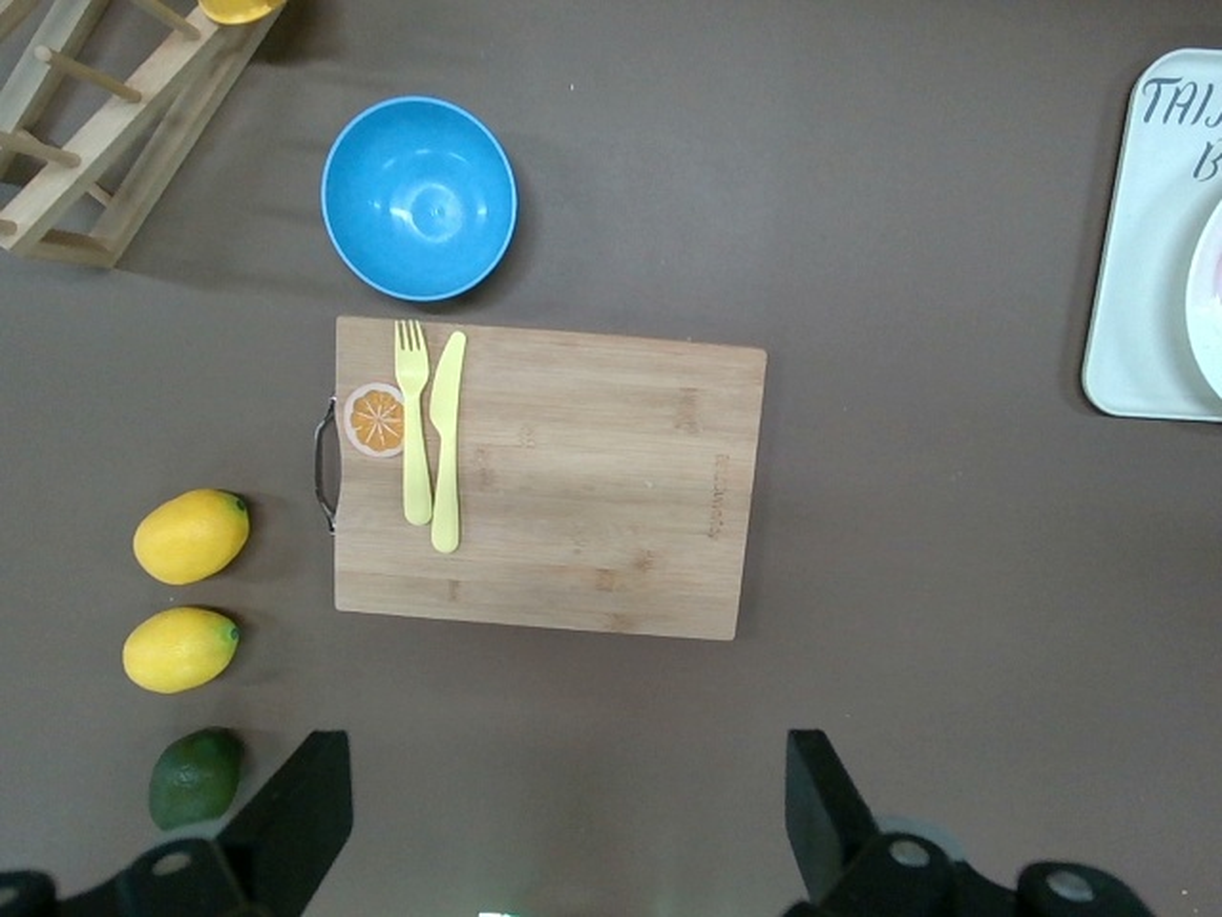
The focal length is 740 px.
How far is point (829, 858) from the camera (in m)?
0.118
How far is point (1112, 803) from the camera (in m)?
0.645
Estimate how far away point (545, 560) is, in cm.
59.6
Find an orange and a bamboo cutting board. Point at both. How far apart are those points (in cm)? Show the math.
Orange: at (375, 405), depth ≈ 57.0 cm
Bamboo cutting board: at (608, 447), depth ≈ 57.8 cm
Gap in the image plane ≈ 18.2 cm
Depth gap = 57.8 - 57.0 = 0.8 cm
Total distance = √(gap in the image plane² + depth gap²) = √(18.2² + 0.8²) = 18.2 cm
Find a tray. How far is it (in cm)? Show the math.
Location: (1138, 367)
Edges: (1152, 65), (1152, 417)
Size in the image = 417 - 65 = 352 px
True size ≈ 26.0 cm
Distance = focal length × true size / size in the image = 740 × 26.0 / 352 = 54.7 cm
